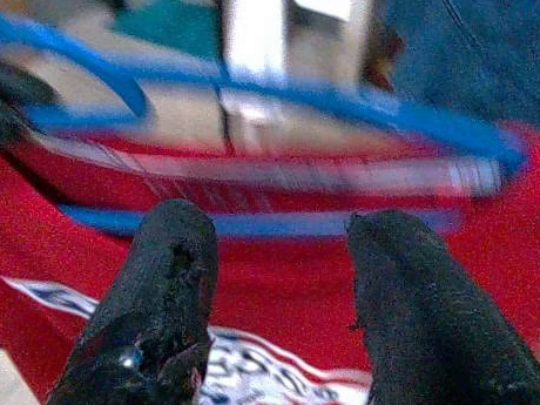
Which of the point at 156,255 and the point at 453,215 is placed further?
the point at 453,215

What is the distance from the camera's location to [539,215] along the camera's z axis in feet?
0.494

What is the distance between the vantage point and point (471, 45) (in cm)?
51.9

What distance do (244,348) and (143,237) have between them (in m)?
0.182

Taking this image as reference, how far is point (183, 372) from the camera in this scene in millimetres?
65

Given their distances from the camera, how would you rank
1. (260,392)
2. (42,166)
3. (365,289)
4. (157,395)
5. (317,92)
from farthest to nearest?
(260,392) → (42,166) → (317,92) → (365,289) → (157,395)

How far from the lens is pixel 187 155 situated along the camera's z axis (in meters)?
0.166

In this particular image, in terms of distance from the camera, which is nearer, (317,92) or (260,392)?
(317,92)

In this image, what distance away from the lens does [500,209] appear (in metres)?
0.153

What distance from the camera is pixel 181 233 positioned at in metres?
0.082

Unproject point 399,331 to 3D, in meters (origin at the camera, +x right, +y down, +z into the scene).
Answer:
(0.020, 0.020, 0.073)

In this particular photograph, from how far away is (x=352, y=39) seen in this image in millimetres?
1092

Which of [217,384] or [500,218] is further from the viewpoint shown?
[217,384]

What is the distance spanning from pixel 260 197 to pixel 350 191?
0.106ft

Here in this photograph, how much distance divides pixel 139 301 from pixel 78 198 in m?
0.144

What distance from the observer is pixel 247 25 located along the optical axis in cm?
56.0

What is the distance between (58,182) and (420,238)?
157mm

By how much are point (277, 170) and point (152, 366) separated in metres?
0.107

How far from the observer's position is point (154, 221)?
86 mm

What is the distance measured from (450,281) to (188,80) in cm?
9.4

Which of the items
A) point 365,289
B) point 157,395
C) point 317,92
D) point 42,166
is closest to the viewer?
point 157,395

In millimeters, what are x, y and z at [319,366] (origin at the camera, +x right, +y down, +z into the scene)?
(25, 84, 246)

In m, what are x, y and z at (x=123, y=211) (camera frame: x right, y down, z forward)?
(-0.061, 0.004, 0.190)
